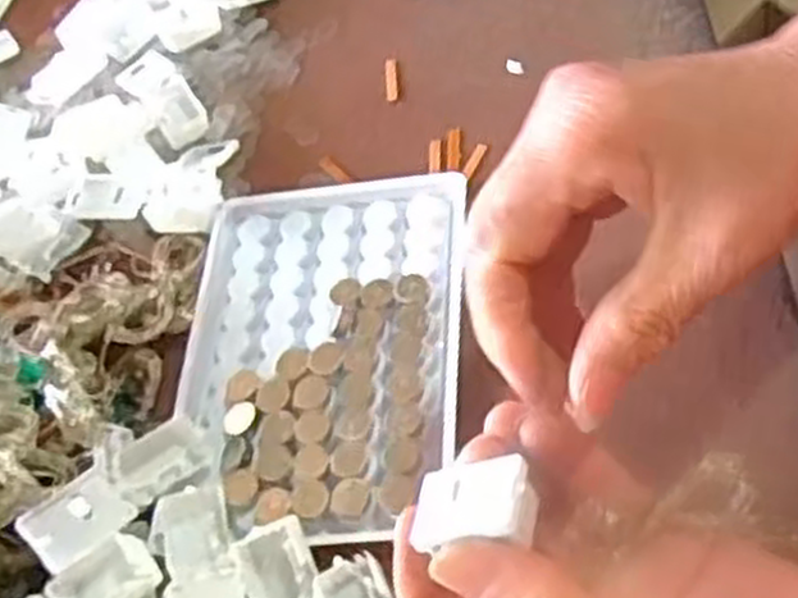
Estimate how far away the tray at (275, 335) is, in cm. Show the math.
Edges: (320, 187), (320, 544)
Actual span: about 11.8 cm
Span in pixels = 544 - 187 = 357 px
Focal length: about 1030 px
Depth = focal length * actual span / span in pixels = 1030 * 11.8 / 357 = 34.0 cm
